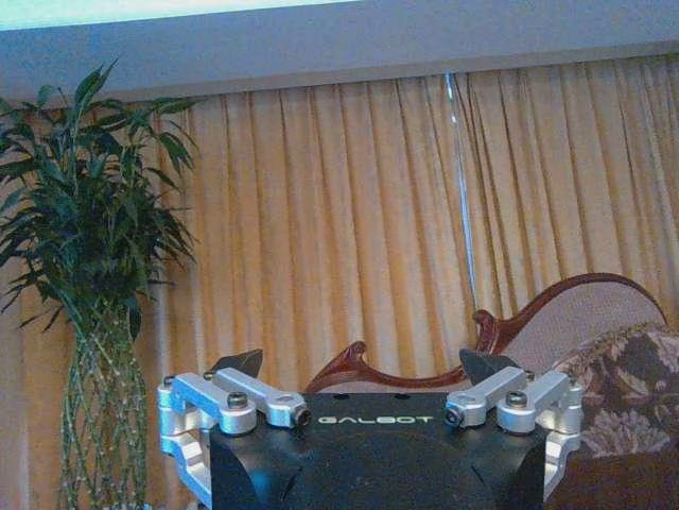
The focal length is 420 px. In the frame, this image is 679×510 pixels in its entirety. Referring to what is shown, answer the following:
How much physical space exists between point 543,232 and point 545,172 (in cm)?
36.0

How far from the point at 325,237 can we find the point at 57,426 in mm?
1769

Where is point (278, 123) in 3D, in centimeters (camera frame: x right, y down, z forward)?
(-37.0, -80.0, 243.9)

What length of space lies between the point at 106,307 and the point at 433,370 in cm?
164.1

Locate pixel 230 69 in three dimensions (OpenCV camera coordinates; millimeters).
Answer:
(-561, -964, 2098)

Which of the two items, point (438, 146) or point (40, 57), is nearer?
point (40, 57)

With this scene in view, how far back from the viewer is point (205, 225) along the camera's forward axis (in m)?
2.365

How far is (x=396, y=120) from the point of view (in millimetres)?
2452

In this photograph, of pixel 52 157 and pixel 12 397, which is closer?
pixel 52 157

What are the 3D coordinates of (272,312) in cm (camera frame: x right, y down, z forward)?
(-38.8, 29.1, 232.9)

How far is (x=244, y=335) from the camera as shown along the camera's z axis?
232.0 cm

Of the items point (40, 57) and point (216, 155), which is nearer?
point (40, 57)

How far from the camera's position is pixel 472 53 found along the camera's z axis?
7.211 ft

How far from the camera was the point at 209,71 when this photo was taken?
2099mm

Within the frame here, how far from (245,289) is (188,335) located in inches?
15.70

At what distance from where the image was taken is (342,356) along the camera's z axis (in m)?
1.788

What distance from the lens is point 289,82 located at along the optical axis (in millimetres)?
2363

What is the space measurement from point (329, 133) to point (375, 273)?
85.9cm

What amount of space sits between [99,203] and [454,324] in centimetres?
181.1

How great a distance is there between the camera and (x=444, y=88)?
2480 millimetres

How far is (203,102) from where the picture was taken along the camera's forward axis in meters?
2.430
